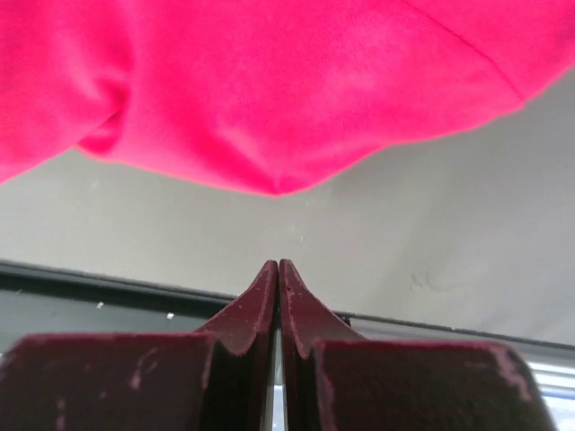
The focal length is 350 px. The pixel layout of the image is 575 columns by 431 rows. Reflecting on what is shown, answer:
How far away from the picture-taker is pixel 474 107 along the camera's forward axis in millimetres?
126

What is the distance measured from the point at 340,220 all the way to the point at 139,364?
6.65 inches

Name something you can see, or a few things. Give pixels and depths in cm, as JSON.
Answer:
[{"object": "red hem", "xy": [269, 91], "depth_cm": 13.1}]

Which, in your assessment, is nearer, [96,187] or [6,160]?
[6,160]

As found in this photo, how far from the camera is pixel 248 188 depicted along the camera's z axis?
158mm

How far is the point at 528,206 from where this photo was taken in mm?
183

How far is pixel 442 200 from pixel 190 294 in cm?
18.2

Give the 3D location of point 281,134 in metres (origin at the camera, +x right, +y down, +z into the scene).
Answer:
(-0.002, -0.034, 0.143)

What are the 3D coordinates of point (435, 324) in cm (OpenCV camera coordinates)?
(11.8, 8.4, 27.8)

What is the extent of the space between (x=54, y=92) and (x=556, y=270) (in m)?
0.284

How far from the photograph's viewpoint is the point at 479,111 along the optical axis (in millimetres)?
127

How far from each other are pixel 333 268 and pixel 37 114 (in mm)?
173

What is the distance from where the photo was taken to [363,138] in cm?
14.2

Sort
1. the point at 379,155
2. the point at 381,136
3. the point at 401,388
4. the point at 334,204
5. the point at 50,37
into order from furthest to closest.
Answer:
the point at 334,204 > the point at 379,155 > the point at 381,136 > the point at 50,37 > the point at 401,388

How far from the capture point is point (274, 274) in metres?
0.123

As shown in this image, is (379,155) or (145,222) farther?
(145,222)

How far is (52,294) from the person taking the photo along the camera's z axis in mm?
262

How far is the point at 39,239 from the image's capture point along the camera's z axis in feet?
0.704
